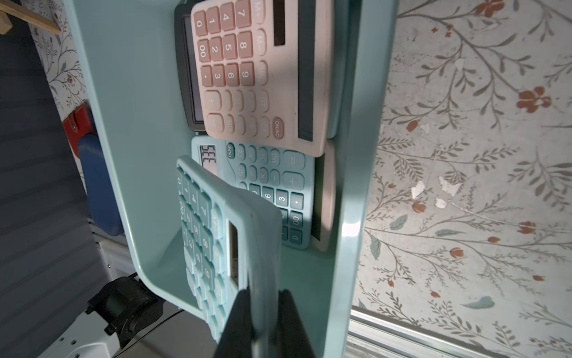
Prompt: Range to the spot at pixel (317, 176)?
Response: 23.3 cm

Prompt: As seen in the photo, which lies farther from the camera: the spot at pixel (404, 15) or the spot at pixel (88, 261)?
Response: the spot at pixel (88, 261)

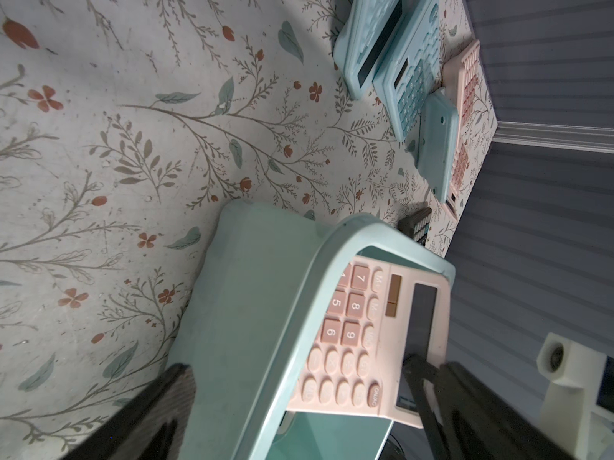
Prompt: Range to the spot at pixel (98, 80)?
Response: 15.0 cm

Prompt: As seen in the photo, which lies farther from the camera: the spot at pixel (392, 193) or the spot at pixel (48, 171)?
Response: the spot at pixel (392, 193)

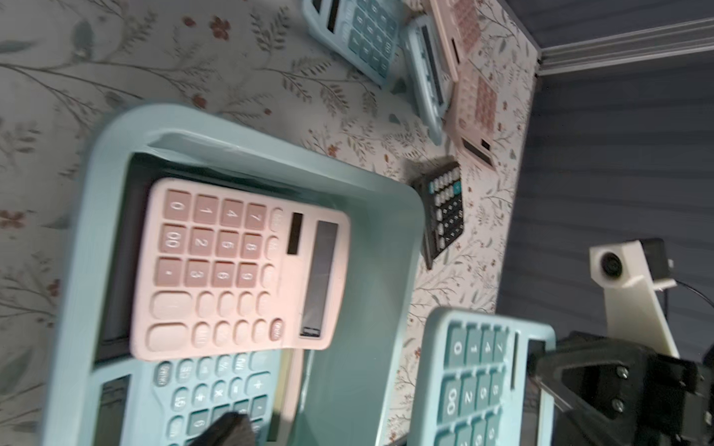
Prompt: Range to the spot at pixel (452, 248)?
Response: 56.5 cm

Prompt: As seen in the photo, which lies farther from the camera: the spot at pixel (534, 434) or the spot at pixel (520, 233)?
Response: the spot at pixel (520, 233)

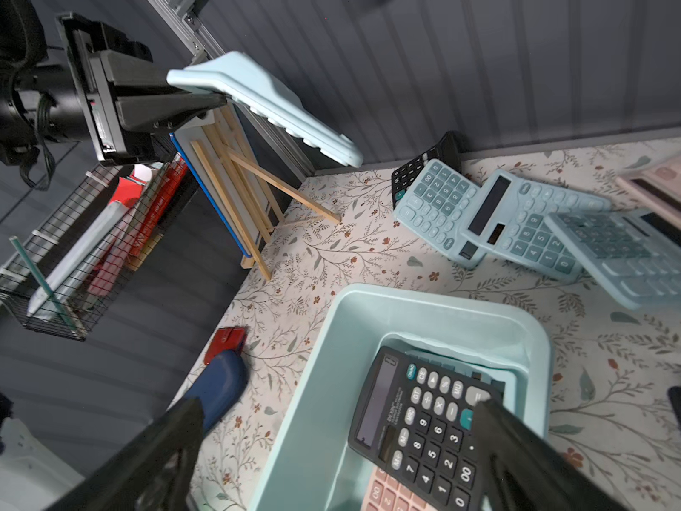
Prompt: Range to the spot at pixel (343, 339)?
Response: 34.6 cm

Prompt: As seen in the photo, which lies farther from the camera: the spot at pixel (325, 308) or the spot at pixel (626, 359)?
Response: the spot at pixel (325, 308)

